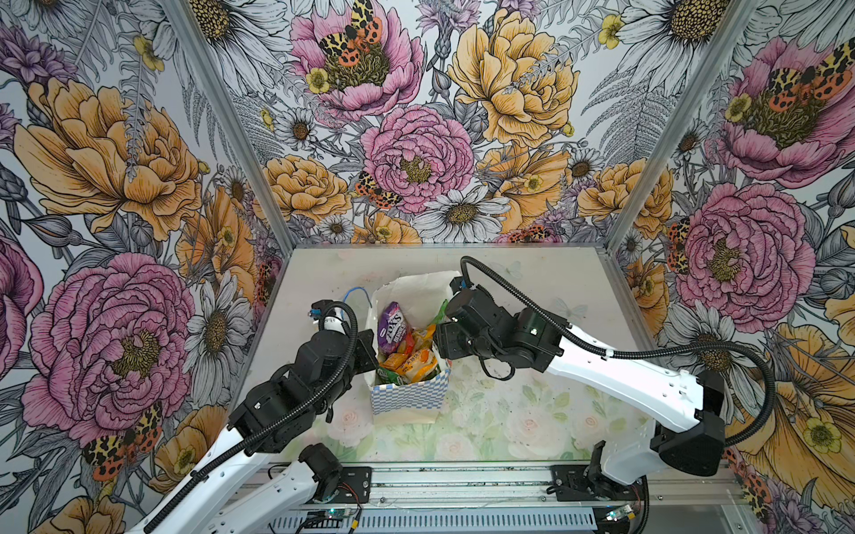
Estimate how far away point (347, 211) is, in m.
1.15
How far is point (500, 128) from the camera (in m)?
0.95
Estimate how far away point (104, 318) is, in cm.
57.0
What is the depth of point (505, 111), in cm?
90.6
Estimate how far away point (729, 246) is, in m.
0.78
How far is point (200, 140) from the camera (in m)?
0.79
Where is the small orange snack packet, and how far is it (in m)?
(394, 362), 0.799 m
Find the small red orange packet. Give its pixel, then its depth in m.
(409, 344), 0.829 m
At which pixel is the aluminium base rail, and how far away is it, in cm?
(506, 498), 74.8 cm
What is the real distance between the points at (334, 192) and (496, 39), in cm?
62.8
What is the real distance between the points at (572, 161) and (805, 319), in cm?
64.5
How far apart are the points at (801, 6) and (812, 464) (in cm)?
84.3
